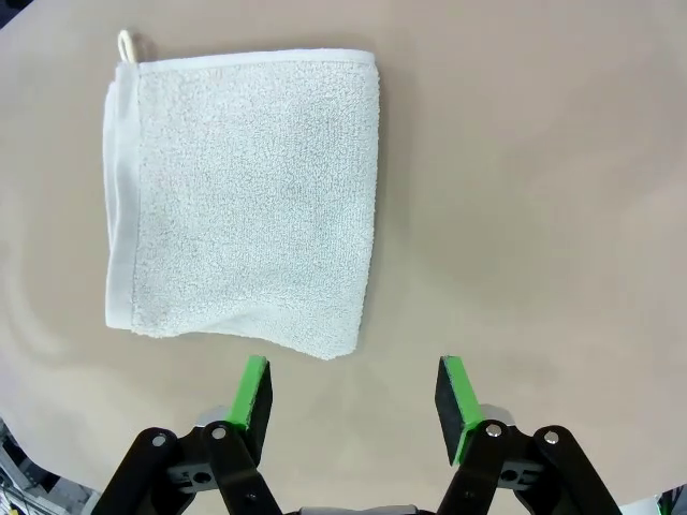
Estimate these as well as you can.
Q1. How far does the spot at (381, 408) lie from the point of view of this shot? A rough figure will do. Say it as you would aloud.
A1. Twenty-eight centimetres.

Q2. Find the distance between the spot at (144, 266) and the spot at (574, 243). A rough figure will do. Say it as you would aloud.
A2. Twenty-eight centimetres.

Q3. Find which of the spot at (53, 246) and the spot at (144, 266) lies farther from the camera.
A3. The spot at (53, 246).

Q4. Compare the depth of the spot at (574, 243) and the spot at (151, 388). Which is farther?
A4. The spot at (151, 388).

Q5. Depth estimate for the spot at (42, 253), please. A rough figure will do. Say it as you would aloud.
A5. Twenty-eight centimetres.

